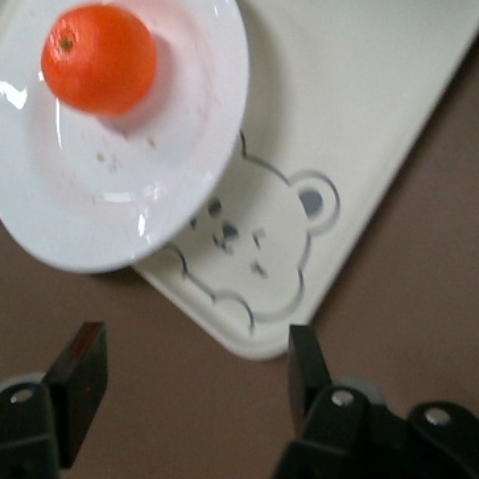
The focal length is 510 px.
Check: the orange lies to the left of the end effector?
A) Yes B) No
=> A
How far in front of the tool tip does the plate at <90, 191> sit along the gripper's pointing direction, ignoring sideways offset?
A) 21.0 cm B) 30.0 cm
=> A
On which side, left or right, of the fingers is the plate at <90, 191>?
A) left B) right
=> A
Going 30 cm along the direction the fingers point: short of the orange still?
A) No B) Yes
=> A
